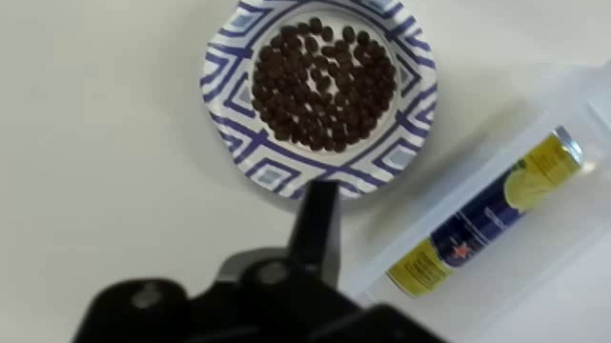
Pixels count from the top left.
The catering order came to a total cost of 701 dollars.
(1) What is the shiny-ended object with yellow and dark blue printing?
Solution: A drink can
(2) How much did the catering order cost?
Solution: 701 dollars
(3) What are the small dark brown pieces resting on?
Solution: The small dark brown pieces are on a patterned plate.
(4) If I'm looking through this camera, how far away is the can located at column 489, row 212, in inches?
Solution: Approximately 17.1 inches.
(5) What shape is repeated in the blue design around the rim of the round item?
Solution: Diamonds
